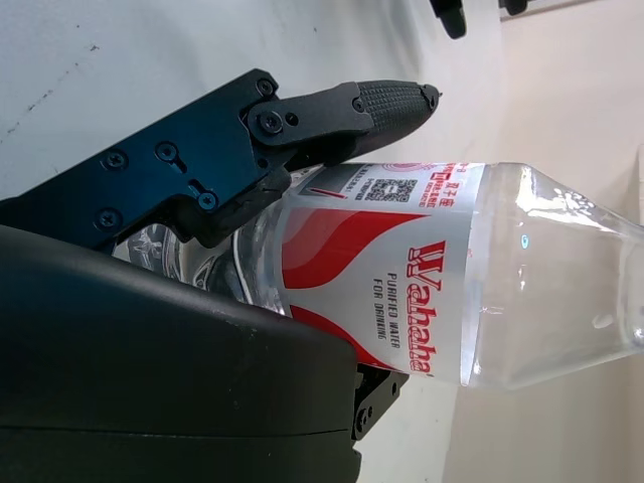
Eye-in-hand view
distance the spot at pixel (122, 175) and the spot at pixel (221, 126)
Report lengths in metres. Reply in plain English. A string stretched from the spot at pixel (122, 175) to the spot at pixel (221, 126) would measure 0.021 metres.
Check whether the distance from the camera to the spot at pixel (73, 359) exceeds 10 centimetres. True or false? false
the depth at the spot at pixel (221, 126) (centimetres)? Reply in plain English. The camera is separated from the spot at pixel (221, 126) by 7.9 centimetres.
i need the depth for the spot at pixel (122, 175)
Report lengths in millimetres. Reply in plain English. Relative to the camera, the spot at pixel (122, 175) sits at a depth of 69 millimetres.
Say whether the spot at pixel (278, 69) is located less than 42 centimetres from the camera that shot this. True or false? true
